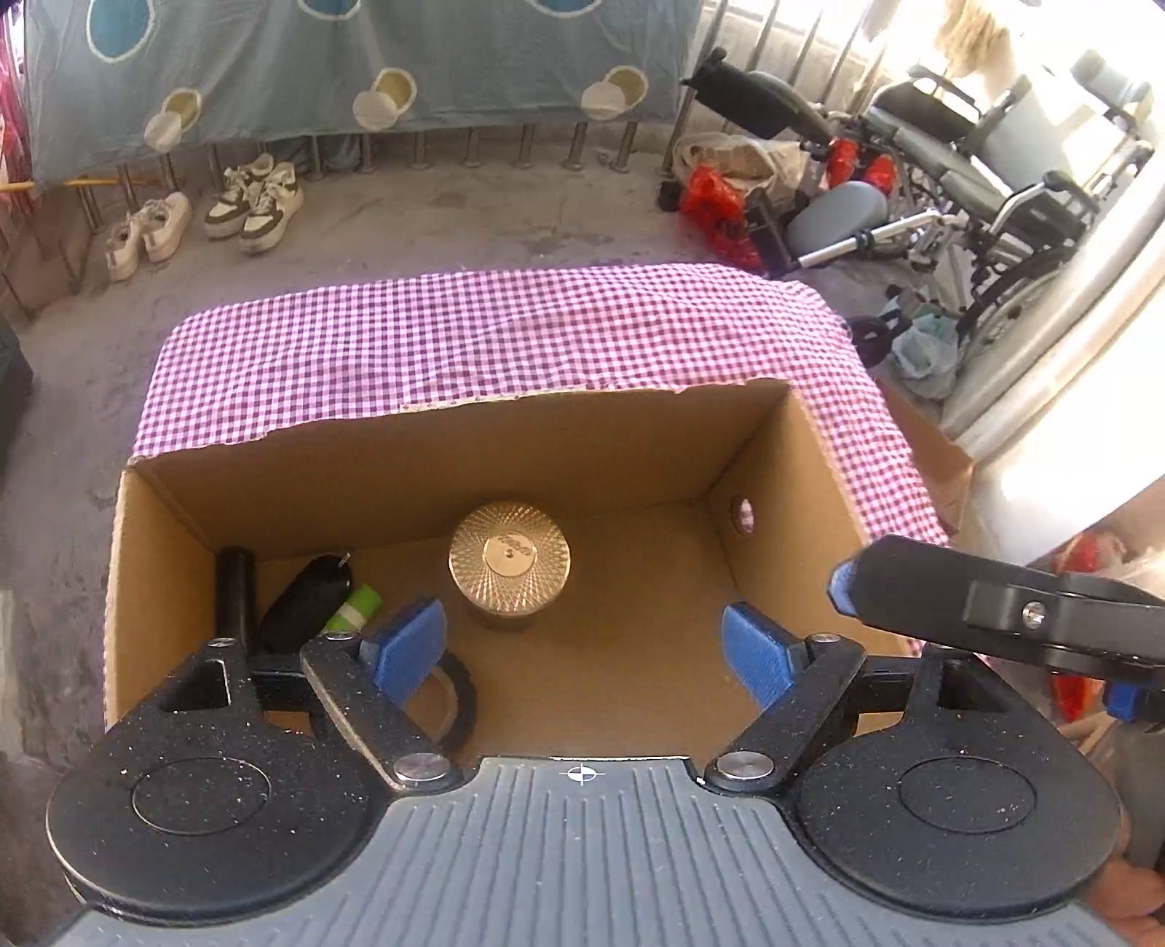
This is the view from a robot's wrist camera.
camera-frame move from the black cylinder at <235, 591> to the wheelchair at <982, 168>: 124.6 cm to the right, 89.0 cm up and 75.8 cm forward
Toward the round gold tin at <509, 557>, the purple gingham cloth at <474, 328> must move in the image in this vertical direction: down.
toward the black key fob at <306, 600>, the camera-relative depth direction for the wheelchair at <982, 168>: closer
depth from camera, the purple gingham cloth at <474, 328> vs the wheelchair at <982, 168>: closer
